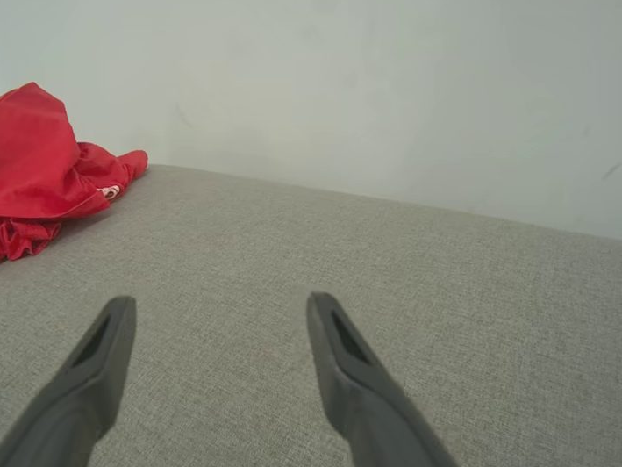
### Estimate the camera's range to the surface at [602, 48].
About 18.3 in.

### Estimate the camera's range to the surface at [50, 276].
About 12.6 in.

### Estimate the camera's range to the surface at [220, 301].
About 11.1 in.

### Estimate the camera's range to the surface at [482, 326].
About 10.2 in.

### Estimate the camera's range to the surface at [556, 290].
About 11.4 in.

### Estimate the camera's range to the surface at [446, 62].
About 20.9 in.

